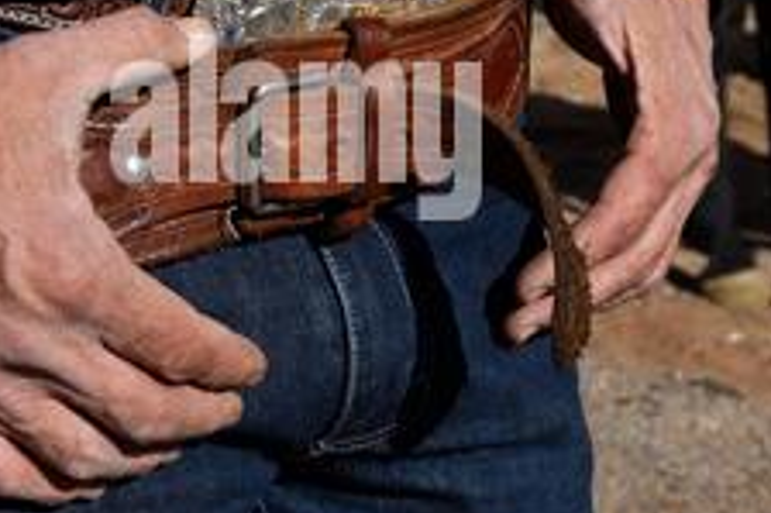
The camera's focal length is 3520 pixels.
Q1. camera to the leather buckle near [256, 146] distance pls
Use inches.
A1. 58.9 in.

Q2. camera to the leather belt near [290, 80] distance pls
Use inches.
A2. 59.4 in.

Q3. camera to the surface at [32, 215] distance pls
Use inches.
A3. 55.6 in.

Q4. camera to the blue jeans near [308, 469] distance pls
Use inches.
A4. 63.6 in.

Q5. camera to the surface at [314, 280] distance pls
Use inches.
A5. 61.1 in.

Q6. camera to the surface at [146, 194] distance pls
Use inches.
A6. 58.0 in.

